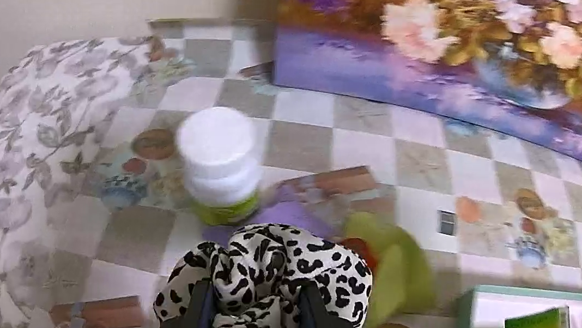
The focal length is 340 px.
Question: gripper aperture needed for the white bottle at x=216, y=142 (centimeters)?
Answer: 4.8 centimeters.

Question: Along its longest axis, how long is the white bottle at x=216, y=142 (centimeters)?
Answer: 8.6 centimeters.

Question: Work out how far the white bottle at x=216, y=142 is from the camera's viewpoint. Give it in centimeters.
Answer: 20.9 centimeters.

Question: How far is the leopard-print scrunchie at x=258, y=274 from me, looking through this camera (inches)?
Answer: 4.5 inches.

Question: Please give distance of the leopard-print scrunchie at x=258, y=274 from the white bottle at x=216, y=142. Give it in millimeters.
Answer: 118 millimeters.

